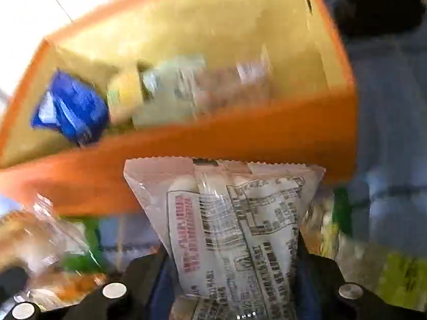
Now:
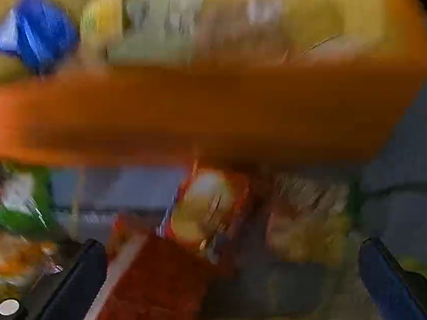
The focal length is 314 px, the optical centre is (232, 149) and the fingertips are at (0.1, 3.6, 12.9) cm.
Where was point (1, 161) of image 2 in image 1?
[55, 216]
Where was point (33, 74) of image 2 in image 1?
[72, 142]
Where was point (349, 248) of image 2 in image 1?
[340, 252]
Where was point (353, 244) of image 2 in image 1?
[343, 248]
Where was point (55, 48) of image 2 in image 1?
[88, 119]
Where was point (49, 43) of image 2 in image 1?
[82, 116]
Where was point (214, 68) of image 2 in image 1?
[213, 120]
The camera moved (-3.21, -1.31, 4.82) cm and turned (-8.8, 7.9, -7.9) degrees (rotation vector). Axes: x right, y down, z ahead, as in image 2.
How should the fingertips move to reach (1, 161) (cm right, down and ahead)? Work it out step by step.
In image 1: (55, 216)
Lens distortion: too large to triangulate
Depth by eye: about 22.9 cm
Right of the camera: about -21.1 cm
Down from the camera: about 1.1 cm
Offset = (right, down, depth) - fingertips = (-21.1, 1.1, 22.9) - (0.1, 3.6, 12.9) = (-21.2, -2.5, 10.0) cm
Between the fingers? no
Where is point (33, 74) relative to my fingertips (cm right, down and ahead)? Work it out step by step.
In image 1: (72, 142)
Lens distortion: too large to triangulate
Depth by eye: about 26.2 cm
Right of the camera: about -20.0 cm
Down from the camera: about -7.6 cm
Offset = (right, down, depth) - fingertips = (-20.0, -7.6, 26.2) - (0.1, 3.6, 12.9) = (-20.1, -11.2, 13.3) cm
Between the fingers? no
